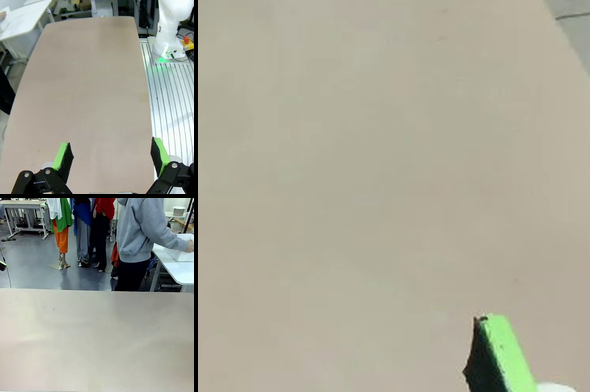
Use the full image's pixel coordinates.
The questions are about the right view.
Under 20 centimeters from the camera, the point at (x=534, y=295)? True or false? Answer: False.
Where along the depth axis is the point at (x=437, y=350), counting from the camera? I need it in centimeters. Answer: Approximately 54.0 centimeters.
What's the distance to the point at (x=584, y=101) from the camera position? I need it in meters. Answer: Approximately 0.736 meters.
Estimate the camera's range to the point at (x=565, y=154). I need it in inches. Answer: Approximately 27.0 inches.
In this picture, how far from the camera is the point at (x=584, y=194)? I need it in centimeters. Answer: Approximately 65.7 centimeters.
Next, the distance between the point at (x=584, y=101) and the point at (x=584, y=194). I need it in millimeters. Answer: Approximately 149 millimeters.
